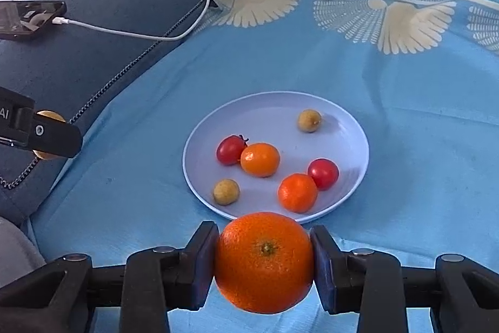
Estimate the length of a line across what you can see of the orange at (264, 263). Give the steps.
Actual size ≈ 3.2 cm
Edge pixels: (264, 212), (264, 314)
Size in the image = 314 - 212 = 102 px
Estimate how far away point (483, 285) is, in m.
0.077
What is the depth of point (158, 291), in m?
0.077
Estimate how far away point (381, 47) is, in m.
0.566
